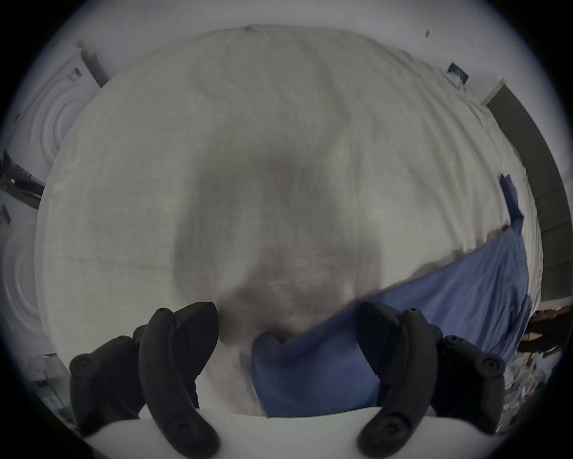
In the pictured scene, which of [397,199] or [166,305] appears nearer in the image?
[166,305]

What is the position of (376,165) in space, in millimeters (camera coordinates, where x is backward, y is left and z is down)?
(-115, -71, -51)

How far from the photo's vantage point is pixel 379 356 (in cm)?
6.3

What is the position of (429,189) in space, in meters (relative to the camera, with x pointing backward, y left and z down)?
(-0.114, -0.128, -0.036)

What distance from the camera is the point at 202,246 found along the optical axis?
0.097m

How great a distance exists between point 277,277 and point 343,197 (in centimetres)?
6.6

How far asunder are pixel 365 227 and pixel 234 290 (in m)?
0.090

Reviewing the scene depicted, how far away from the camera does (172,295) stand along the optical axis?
0.294 feet

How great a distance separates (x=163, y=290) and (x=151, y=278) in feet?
0.046

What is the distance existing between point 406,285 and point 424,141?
0.159 meters

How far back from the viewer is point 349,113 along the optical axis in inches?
5.09

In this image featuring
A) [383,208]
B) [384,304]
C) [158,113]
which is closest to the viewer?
[384,304]

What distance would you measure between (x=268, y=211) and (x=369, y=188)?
0.239 feet

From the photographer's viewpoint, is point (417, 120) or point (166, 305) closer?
point (166, 305)

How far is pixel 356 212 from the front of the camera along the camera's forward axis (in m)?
0.105

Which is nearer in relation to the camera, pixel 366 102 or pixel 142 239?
pixel 142 239

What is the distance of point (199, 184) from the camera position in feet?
0.349

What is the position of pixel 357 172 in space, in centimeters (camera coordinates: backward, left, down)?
(-11.2, -5.1, -4.2)

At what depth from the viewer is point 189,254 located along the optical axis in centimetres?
9.6

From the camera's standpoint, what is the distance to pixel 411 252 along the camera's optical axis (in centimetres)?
10.0

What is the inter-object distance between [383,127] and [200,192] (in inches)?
6.75

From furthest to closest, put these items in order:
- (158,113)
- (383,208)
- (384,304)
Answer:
(158,113) → (383,208) → (384,304)

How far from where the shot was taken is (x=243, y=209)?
0.103 m
